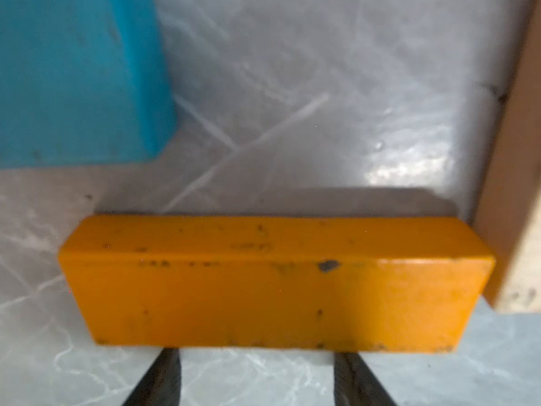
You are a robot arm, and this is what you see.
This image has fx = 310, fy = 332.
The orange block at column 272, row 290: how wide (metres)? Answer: 0.030 m
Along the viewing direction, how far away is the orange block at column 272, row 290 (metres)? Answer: 0.064 m
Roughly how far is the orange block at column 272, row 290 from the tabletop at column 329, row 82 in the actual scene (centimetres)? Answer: 4.1 cm
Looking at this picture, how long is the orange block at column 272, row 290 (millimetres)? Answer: 86 mm
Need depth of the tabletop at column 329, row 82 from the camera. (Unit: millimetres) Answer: 58 mm
